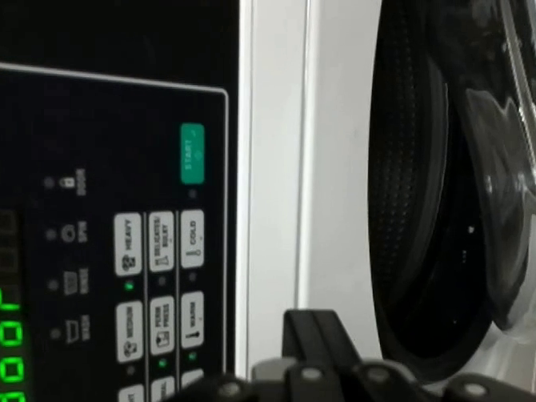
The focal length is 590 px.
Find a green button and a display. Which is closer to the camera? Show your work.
Green button: at (192, 130), depth ~ 23.2 cm
Display: at (3, 364), depth ~ 19.9 cm
Comparison: 19.9 < 23.2
Answer: display
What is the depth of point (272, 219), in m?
0.268
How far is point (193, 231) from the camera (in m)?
0.240
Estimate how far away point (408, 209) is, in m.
0.712
